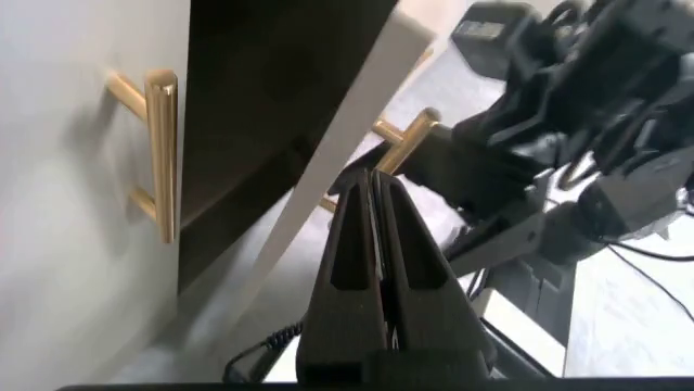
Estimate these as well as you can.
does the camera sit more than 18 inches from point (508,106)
no
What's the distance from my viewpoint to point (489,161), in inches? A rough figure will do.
9 inches.
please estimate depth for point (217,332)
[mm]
Looks like 714 millimeters.
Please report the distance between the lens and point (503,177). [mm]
Maybe 220 millimeters.
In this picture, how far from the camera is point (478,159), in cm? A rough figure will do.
22 centimeters, roughly.
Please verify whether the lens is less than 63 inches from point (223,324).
yes
